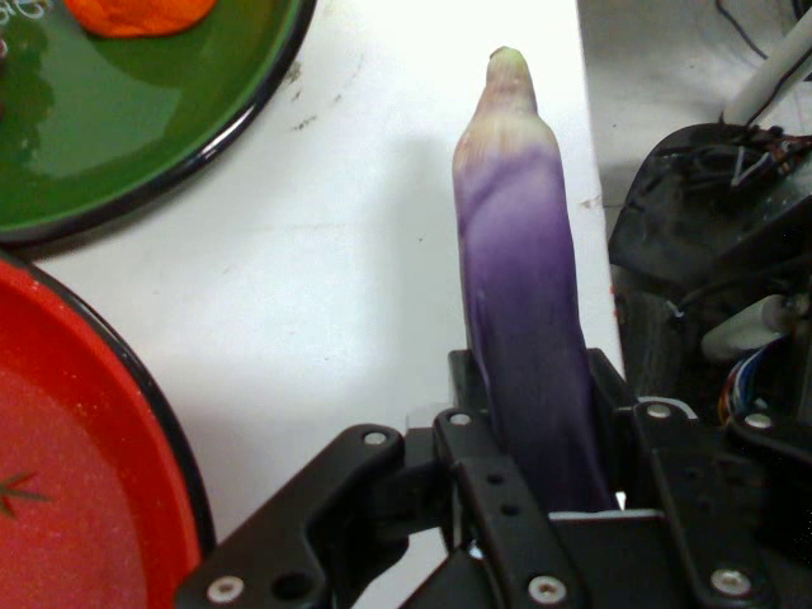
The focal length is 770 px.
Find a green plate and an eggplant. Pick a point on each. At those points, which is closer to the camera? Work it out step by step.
Green plate: pixel (154, 127), depth ~ 27.0 cm
Eggplant: pixel (520, 281), depth ~ 17.7 cm
Comparison: 17.7 < 27.0
Closer: eggplant
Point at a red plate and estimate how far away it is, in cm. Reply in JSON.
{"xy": [76, 482], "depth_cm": 24.3}
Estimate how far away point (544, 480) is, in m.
0.17
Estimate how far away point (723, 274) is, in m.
0.65
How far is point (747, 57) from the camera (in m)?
0.90
